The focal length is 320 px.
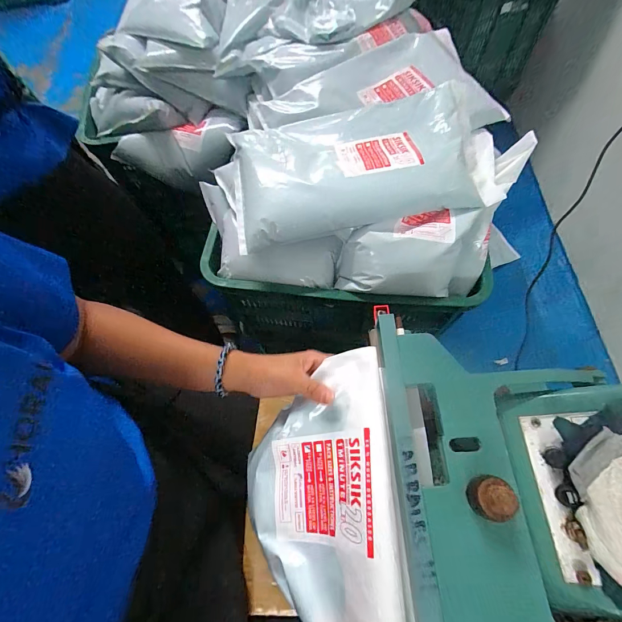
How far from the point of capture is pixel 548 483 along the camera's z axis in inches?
11.55

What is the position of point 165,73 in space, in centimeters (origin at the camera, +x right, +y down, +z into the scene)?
(-30.7, -50.1, 67.6)

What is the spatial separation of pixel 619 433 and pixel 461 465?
0.128 meters

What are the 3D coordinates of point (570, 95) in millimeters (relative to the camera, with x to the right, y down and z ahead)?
(931, -772, 1149)

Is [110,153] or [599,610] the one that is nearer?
[599,610]

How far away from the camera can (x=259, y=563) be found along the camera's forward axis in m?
0.414

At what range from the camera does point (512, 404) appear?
324 mm

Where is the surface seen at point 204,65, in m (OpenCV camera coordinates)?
(-0.215, -0.496, 0.648)

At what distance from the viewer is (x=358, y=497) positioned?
276 mm

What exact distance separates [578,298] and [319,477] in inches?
45.14

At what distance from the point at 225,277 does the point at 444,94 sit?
49.5 cm

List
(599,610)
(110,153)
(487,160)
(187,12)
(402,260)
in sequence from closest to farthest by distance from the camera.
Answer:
(599,610)
(402,260)
(487,160)
(187,12)
(110,153)

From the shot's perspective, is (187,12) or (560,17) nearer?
(187,12)

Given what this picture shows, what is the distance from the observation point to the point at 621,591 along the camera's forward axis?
0.246 metres

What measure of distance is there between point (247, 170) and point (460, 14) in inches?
38.09

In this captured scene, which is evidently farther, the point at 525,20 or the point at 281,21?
the point at 525,20

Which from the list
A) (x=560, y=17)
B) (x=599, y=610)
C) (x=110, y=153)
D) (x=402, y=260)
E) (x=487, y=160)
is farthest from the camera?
(x=560, y=17)

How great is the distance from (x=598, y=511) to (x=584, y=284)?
103.1cm

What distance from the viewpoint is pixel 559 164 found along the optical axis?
130.4cm

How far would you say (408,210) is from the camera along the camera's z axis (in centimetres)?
51.7

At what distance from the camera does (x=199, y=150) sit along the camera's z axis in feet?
2.306

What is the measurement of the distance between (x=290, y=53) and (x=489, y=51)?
92.1 centimetres

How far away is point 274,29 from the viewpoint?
0.626 m
